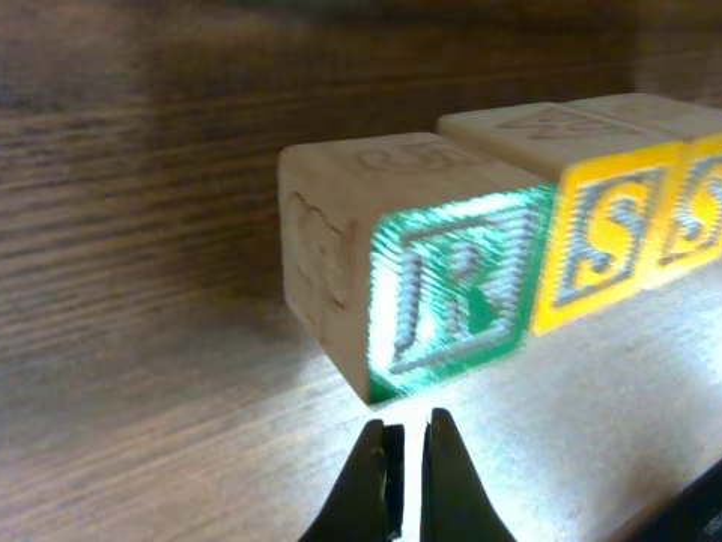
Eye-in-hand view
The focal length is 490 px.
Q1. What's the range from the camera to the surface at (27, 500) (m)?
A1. about 0.084 meters

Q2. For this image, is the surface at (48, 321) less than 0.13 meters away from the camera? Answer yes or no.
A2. yes

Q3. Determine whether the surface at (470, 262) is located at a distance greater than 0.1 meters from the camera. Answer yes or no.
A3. no

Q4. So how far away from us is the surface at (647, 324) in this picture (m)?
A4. about 0.171 meters

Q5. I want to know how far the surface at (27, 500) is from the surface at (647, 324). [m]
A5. about 0.183 meters

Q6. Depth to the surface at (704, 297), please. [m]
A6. about 0.187 meters

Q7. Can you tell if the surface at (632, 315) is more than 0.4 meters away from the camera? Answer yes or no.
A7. no

